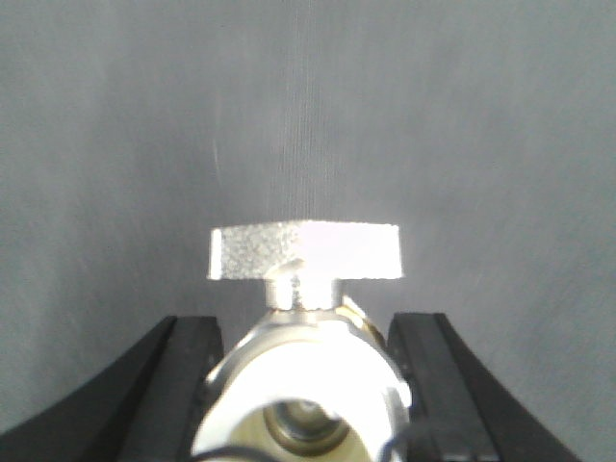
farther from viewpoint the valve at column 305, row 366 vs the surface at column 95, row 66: The surface at column 95, row 66.
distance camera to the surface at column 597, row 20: 374 millimetres.
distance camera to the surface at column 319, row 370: 92 millimetres.
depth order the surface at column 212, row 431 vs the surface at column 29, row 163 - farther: The surface at column 29, row 163.
